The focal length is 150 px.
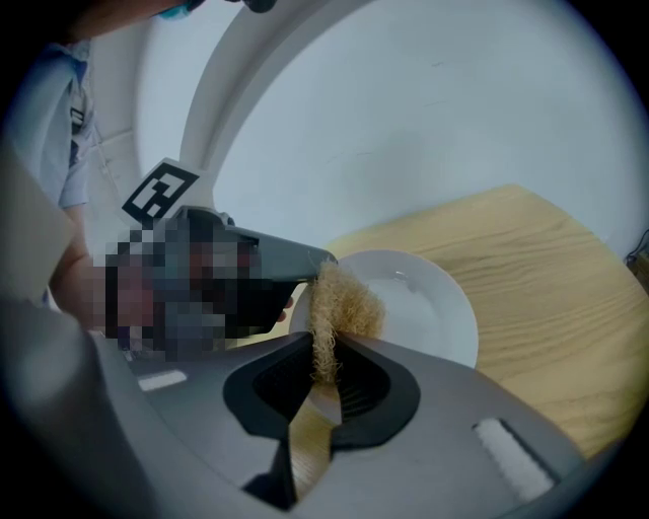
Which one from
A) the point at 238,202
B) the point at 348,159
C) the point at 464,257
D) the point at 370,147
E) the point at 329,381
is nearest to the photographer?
the point at 329,381

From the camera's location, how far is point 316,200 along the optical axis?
19.86 inches

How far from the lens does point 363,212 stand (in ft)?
1.476

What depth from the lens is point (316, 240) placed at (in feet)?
1.994

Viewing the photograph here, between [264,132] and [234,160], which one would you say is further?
[234,160]

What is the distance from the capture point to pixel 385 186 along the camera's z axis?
0.378 meters

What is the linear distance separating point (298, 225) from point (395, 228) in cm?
38.6

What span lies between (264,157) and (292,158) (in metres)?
0.138

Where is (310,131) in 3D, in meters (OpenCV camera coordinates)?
(-0.044, -0.372, 0.375)

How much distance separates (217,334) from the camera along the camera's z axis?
8.8 centimetres

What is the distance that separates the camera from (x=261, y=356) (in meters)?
0.064

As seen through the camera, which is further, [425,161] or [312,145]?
[312,145]

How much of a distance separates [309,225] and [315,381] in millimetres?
536

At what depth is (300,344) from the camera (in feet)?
0.274

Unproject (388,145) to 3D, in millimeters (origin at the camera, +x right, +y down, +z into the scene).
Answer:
(157, -280, 317)

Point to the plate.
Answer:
(425, 304)

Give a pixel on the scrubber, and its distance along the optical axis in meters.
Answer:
(339, 308), 0.110 meters

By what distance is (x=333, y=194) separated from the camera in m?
0.465
